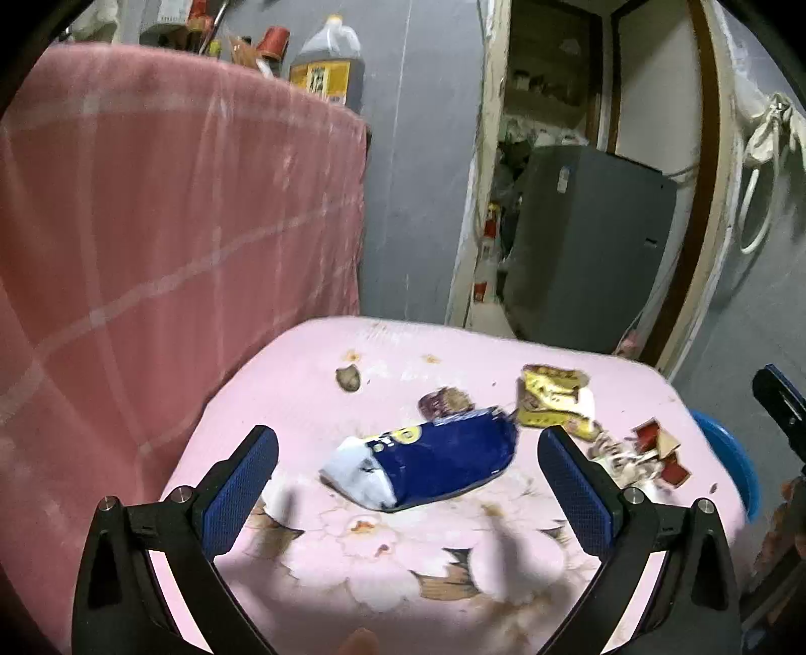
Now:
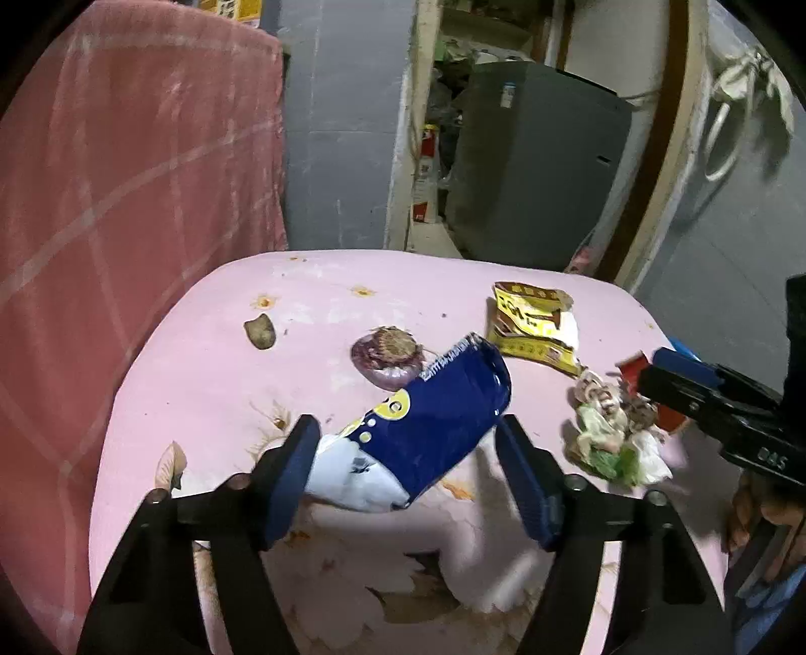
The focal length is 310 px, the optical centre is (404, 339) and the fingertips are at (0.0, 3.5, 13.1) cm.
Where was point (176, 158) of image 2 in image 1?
[282, 222]
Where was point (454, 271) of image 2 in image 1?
[503, 350]
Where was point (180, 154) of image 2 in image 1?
[285, 219]
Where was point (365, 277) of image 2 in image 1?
[433, 348]
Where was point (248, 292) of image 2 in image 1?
[337, 346]
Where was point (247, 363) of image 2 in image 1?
[335, 399]
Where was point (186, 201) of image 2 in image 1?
[285, 259]
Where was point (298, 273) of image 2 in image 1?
[379, 338]
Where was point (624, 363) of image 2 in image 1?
[639, 428]
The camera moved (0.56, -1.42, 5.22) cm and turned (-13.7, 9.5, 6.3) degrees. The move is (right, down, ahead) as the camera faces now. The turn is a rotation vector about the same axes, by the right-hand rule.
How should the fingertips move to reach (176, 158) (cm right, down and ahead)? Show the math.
In image 1: (282, 222)
Lens distortion: too large to triangulate
Depth by eye ~ 16.3 cm
Right of the camera ~ -18.2 cm
Down from the camera ~ -14.3 cm
From the fingertips = (right, down, depth) - fingertips = (-18.2, -14.3, 16.3) - (0.0, 3.5, 13.1) = (-18.2, -17.8, 3.2) cm
Would closing now pinch that exact spot? no
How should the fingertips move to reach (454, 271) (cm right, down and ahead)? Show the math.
In image 1: (503, 350)
Lens distortion: small
Corrected for the turn = (503, 350) rotated by (13.7, -9.5, -6.3) degrees = (447, 268)
Disparity in x = 447 - 454 = -7 px, too small to triangulate
Depth by eye ~ 26.1 cm
Right of the camera ~ 4.3 cm
Down from the camera ~ -5.9 cm
From the fingertips = (right, down, depth) - fingertips = (4.3, -5.9, 26.1) - (0.0, 3.5, 13.1) = (4.3, -9.4, 13.0) cm
Would closing now pinch that exact spot? no
